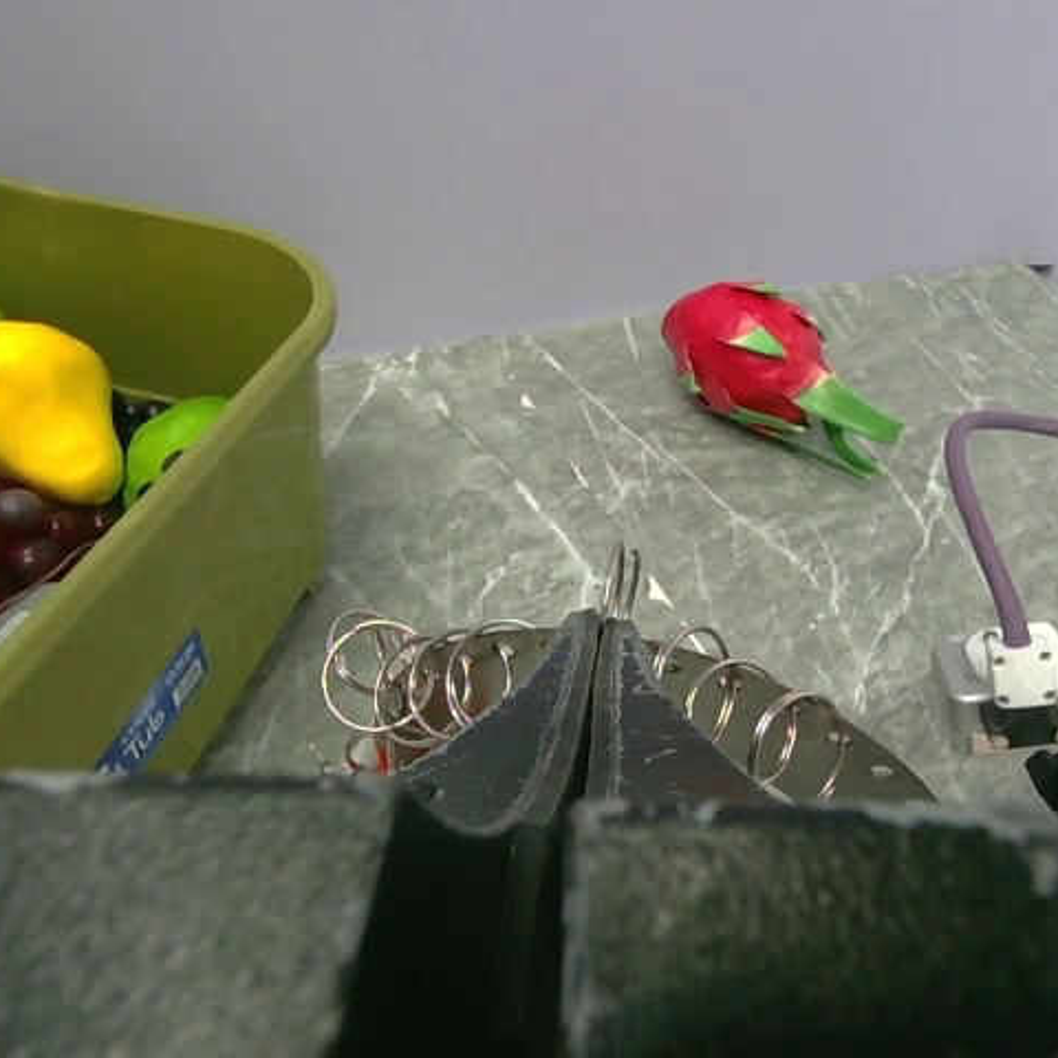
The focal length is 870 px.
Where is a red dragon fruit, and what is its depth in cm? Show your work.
Pixel: (746, 347)
Edges: (690, 294), (870, 473)
Span in pixels = sqrt((870 - 690)**2 + (473 - 294)**2) = 254 px
True span ~ 17.5 cm
Distance from the camera = focal length * true span / span in pixels = 870 * 17.5 / 254 = 59.9 cm
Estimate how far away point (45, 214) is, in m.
0.41
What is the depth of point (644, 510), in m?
0.55
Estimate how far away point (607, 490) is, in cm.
55.9
